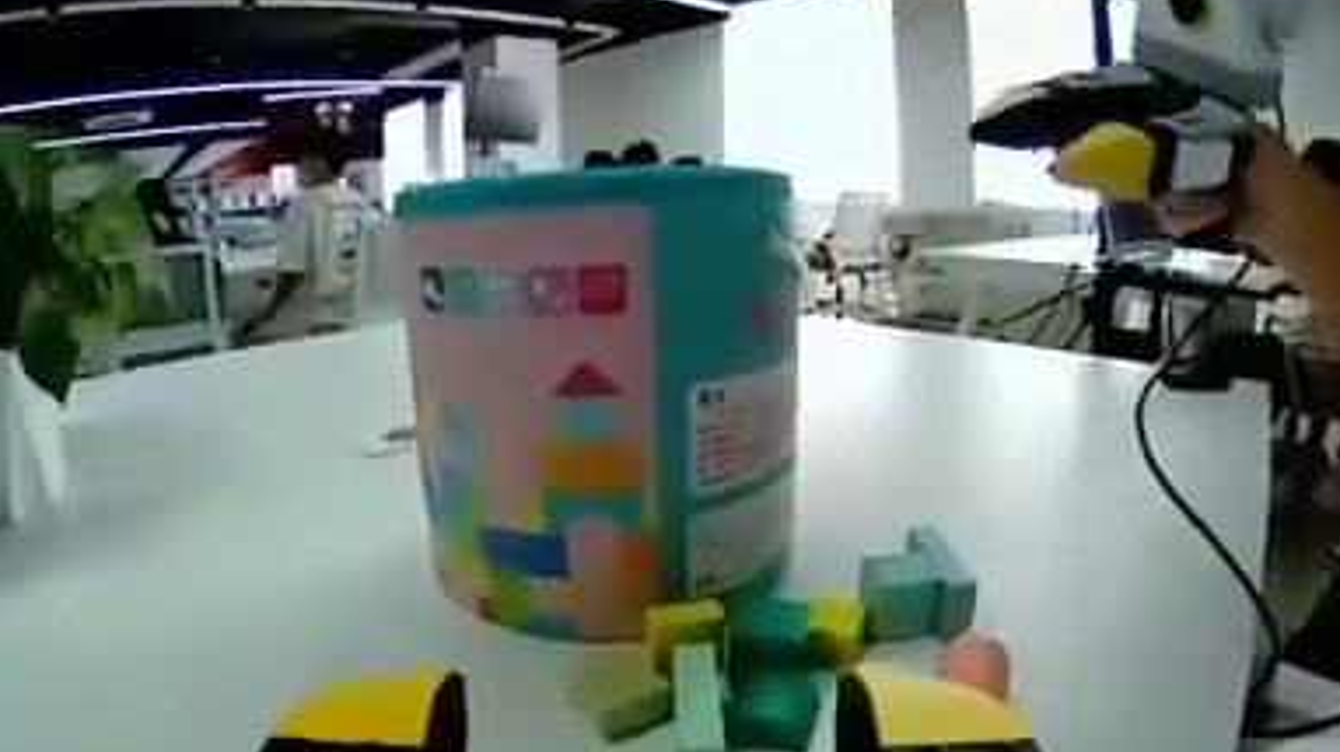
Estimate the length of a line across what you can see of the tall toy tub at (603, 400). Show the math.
Real span ~ 17.4 cm
Edge pixels: (416, 417), (796, 392)
Span in pixels = sqrt((796 - 416)**2 + (417 - 392)**2) = 381 px
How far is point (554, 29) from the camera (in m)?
6.073
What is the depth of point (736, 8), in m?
5.649
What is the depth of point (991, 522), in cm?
40.8
